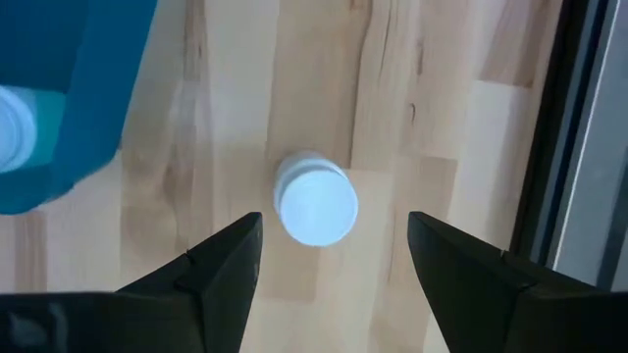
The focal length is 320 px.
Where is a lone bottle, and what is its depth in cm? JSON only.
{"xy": [314, 199], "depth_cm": 14.1}
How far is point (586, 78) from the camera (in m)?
0.201
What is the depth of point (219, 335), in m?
0.071
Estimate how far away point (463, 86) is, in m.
0.212
